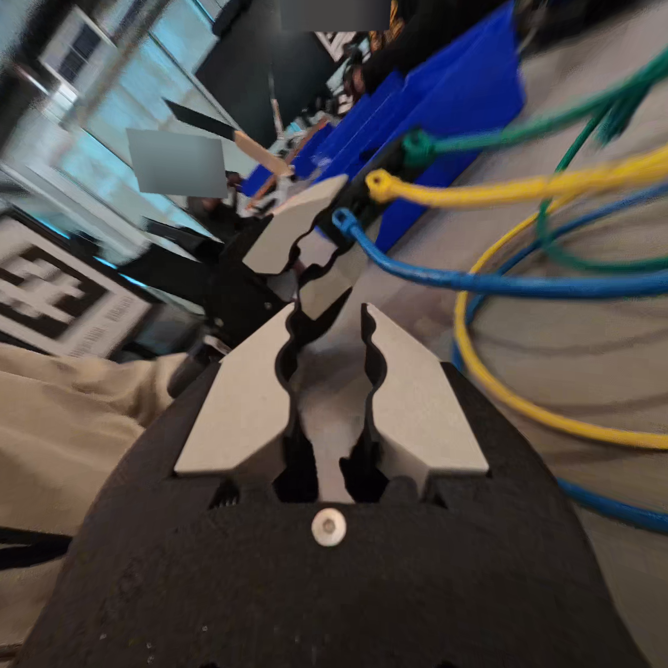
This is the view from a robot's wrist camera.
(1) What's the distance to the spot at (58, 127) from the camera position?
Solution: 366.9 centimetres
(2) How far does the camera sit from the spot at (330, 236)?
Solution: 18.5 centimetres
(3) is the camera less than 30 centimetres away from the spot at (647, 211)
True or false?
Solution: True
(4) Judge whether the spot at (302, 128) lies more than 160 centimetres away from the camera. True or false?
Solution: True
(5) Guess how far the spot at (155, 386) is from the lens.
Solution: 35.5 centimetres
